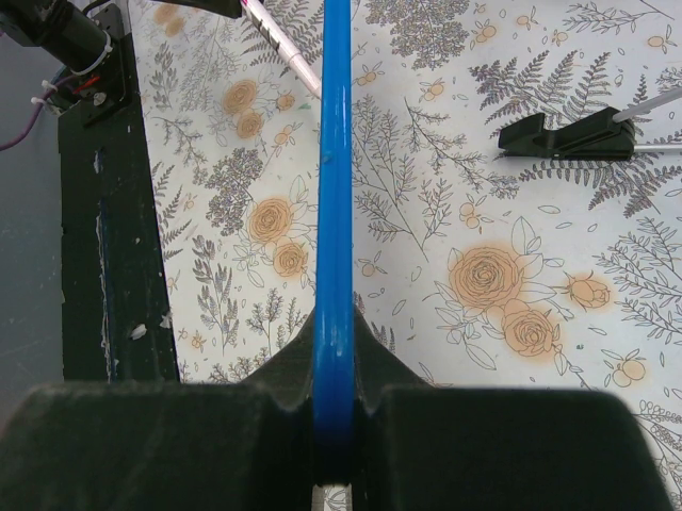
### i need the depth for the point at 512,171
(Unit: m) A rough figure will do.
Estimated at 0.27 metres.

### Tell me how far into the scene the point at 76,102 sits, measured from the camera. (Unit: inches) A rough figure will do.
Maybe 20 inches.

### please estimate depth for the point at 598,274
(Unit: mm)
About 233 millimetres from the camera.

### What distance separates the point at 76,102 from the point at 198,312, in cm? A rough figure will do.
About 37 centimetres.

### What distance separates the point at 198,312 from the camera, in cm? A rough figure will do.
Looks like 33 centimetres.

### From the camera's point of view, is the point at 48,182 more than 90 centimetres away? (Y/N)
N.

